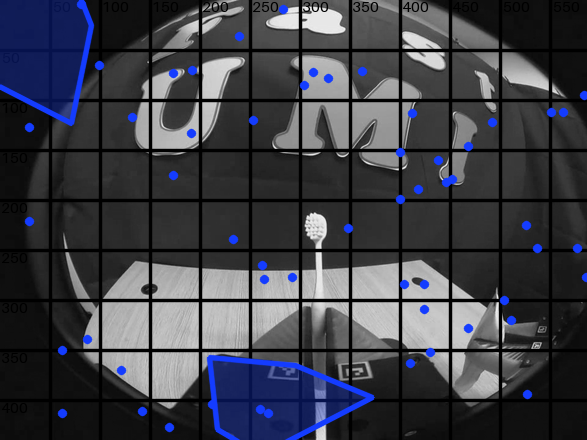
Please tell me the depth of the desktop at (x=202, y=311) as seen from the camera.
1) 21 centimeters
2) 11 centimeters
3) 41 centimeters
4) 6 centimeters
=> 3)
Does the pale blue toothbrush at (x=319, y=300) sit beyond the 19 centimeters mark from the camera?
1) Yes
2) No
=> 2)
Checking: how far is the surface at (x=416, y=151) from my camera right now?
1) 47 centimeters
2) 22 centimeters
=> 1)
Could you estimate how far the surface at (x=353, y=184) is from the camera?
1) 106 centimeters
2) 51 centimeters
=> 2)
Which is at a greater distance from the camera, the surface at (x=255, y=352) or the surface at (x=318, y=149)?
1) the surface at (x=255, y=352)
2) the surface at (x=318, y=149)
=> 2)
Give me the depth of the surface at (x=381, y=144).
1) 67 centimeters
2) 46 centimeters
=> 2)
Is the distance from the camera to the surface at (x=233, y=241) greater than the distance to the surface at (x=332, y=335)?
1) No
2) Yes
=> 2)
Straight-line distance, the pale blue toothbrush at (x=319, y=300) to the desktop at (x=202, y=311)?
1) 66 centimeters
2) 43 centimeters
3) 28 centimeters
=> 2)
